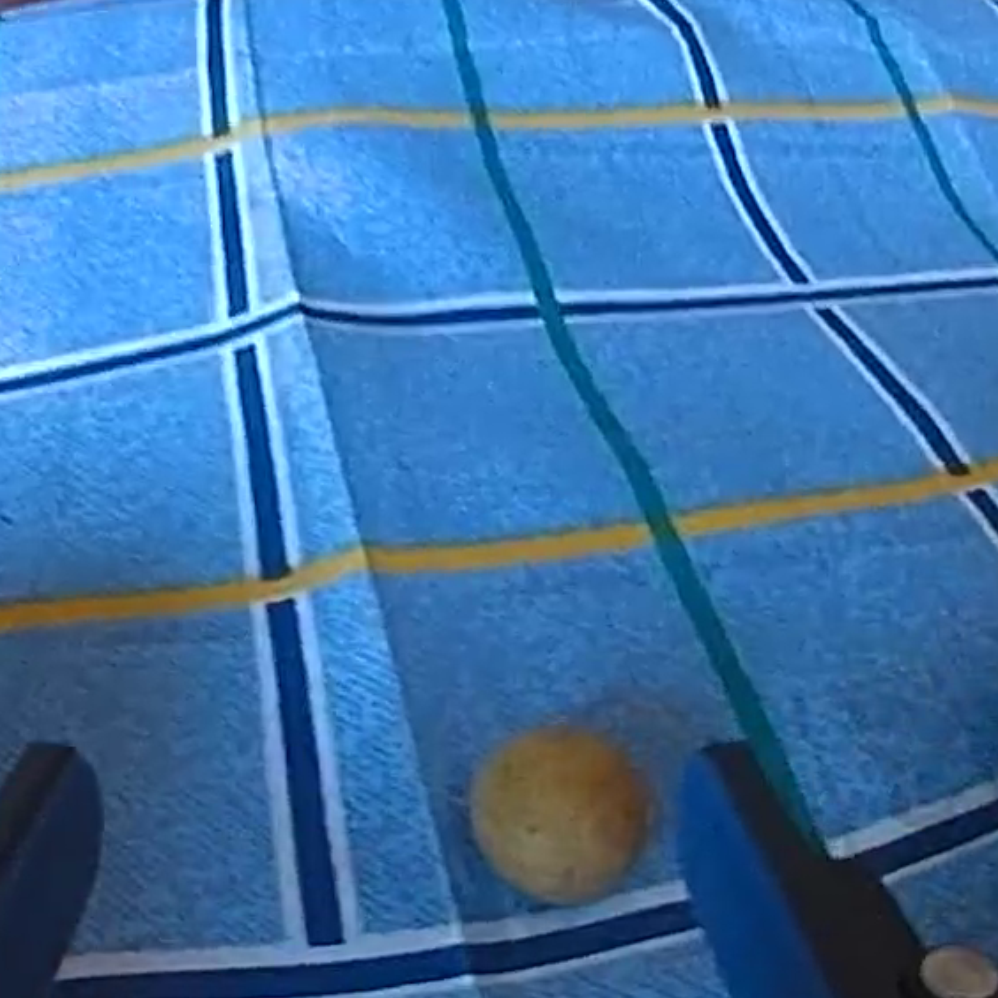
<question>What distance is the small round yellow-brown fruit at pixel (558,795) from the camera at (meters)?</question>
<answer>0.15m</answer>
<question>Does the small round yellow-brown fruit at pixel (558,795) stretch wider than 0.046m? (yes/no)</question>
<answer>no</answer>
